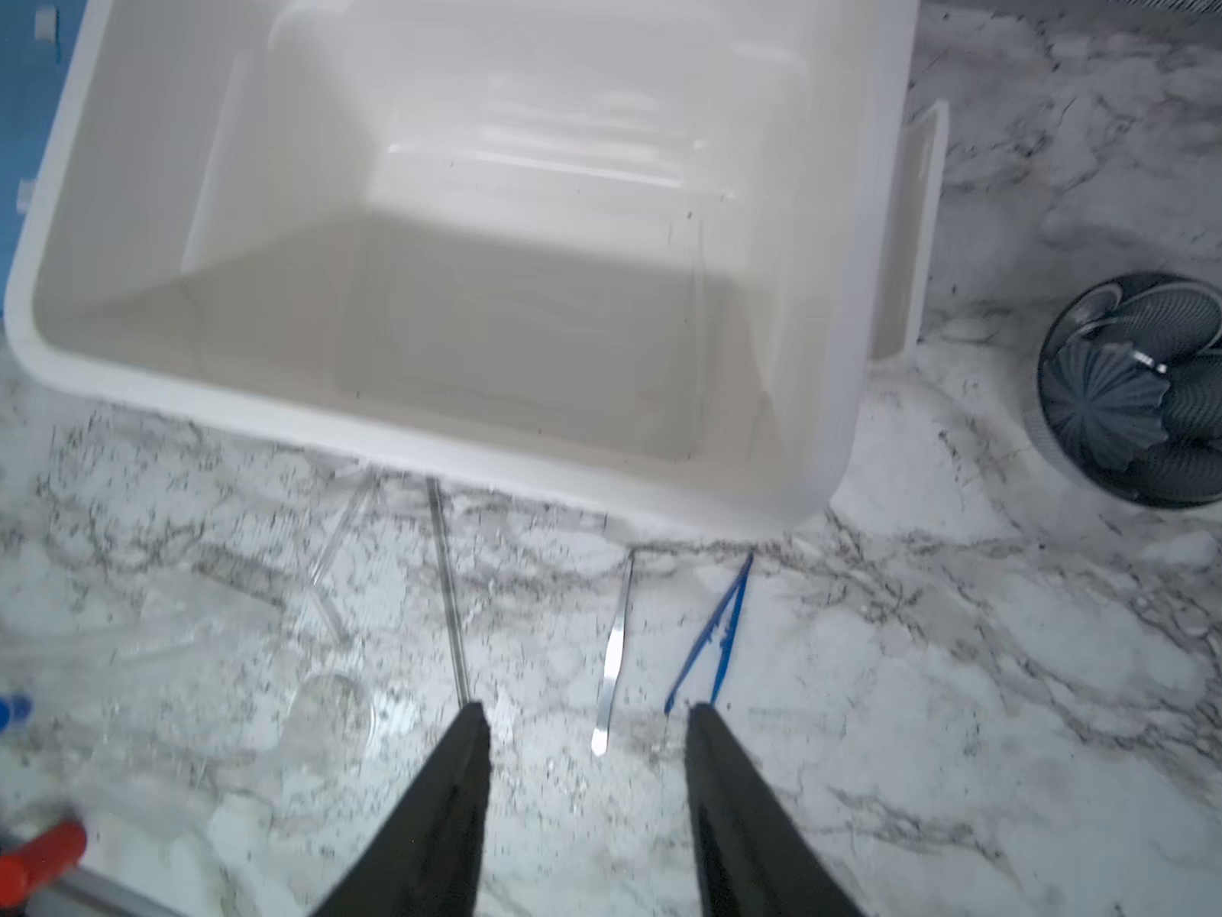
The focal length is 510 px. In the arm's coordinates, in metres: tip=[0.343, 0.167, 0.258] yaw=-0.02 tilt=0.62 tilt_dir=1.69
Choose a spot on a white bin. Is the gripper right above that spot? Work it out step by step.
White bin: at (496, 243)
Spot straight below the gripper: (620, 578)
Gap right in the image ~ -0.085 m
Gap up in the image ~ 0.219 m
Image right, in the arm's axes = (cos(yaw), sin(yaw)) = (cos(-0.02), sin(-0.02)) = (1.000, -0.020)
Image up, in the arm's axes = (-sin(yaw), cos(yaw)) = (0.020, 1.000)
Move = gap right * image right + gap up * image up = -0.085 * (1.000, -0.020) + 0.219 * (0.020, 1.000) = (-0.081, 0.221) m
Target = tip + move = (0.343, 0.167) + (-0.081, 0.221) = (0.262, 0.388) m
Distance to move = sqrt((-0.081)**2 + 0.221**2) = 0.235 m
Lined up (within 0.02 m)? 0.235 >= 0.02, so no
